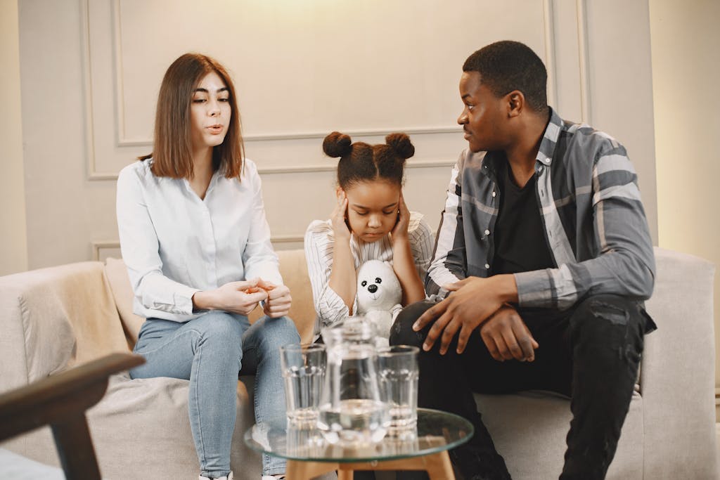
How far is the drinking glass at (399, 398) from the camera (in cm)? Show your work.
Endpoints: (397, 345), (397, 439)
True size ≈ 14.6 cm
Apparent size = 439 - 345 = 94 px
Focal length ≈ 730 px
Distance = focal length × true size / apparent size = 730 × 14.6 / 94 = 113.4 cm
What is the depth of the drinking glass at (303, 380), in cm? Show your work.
Endpoints: (303, 345), (307, 427)
True size ≈ 13.3 cm
Apparent size = √((307 - 303)² + (427 - 345)²) = 82 px
Distance = focal length × true size / apparent size = 730 × 13.3 / 82 = 118.4 cm
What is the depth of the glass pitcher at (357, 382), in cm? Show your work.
Endpoints: (355, 317), (355, 446)
True size ≈ 20.0 cm
Apparent size = 446 - 317 = 129 px
Distance = focal length × true size / apparent size = 730 × 20.0 / 129 = 113.2 cm
